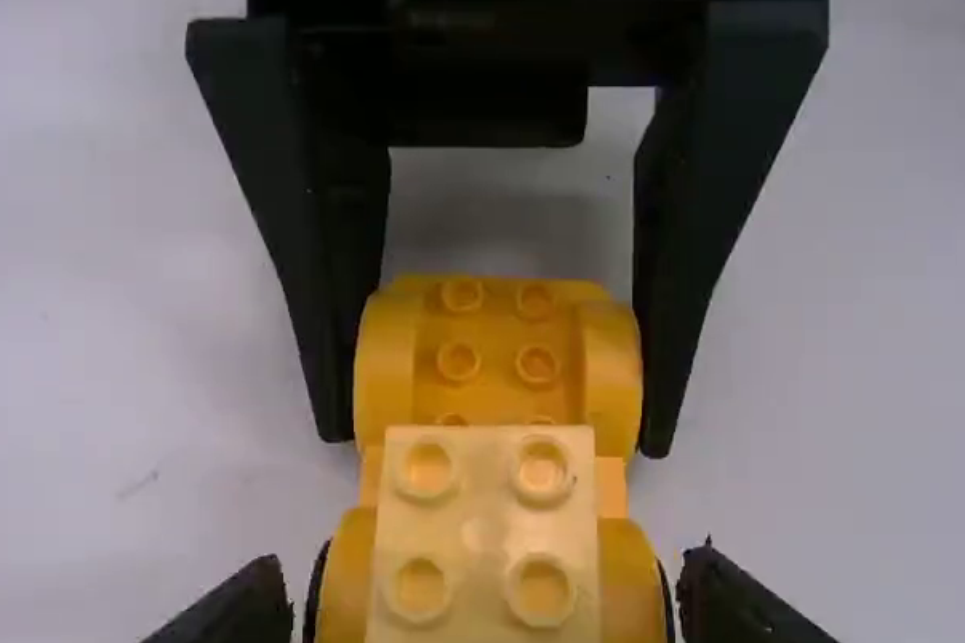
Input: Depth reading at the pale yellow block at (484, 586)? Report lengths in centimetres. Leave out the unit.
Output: 9.1
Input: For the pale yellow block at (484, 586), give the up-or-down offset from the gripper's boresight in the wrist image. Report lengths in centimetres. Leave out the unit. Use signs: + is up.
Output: 0.3
